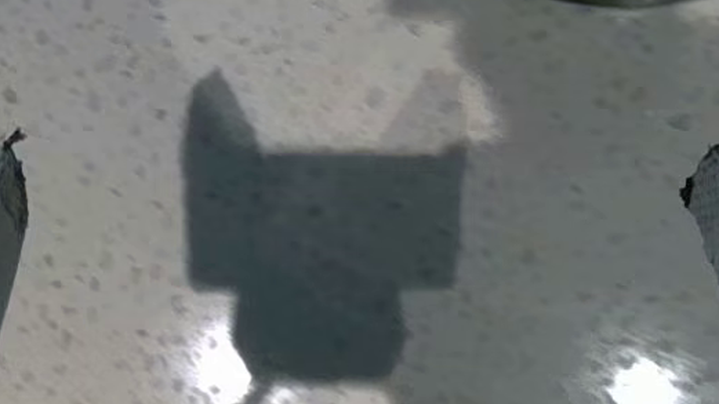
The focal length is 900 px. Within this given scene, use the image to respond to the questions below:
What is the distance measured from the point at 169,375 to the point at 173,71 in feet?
0.249

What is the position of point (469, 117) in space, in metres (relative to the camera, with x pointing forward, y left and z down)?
(0.220, -0.026, -0.020)

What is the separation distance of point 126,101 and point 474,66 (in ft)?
0.280

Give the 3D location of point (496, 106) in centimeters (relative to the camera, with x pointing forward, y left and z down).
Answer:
(22.0, -3.2, -2.3)

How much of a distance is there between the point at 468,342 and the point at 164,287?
7.6cm

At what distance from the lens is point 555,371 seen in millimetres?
226

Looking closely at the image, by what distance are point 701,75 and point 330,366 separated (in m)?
0.114

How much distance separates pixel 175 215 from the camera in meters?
0.220

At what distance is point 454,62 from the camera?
0.220 meters

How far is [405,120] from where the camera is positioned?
0.220 meters

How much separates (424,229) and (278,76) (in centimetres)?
5.2

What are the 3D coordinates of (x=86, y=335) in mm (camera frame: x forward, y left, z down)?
(220, 69, 34)

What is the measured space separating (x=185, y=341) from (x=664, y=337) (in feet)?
0.386

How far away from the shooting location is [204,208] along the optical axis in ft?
0.721

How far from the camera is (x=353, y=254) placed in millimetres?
221

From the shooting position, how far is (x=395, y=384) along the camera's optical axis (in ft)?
0.732

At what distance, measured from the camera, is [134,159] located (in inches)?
8.65

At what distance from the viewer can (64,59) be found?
8.64 inches
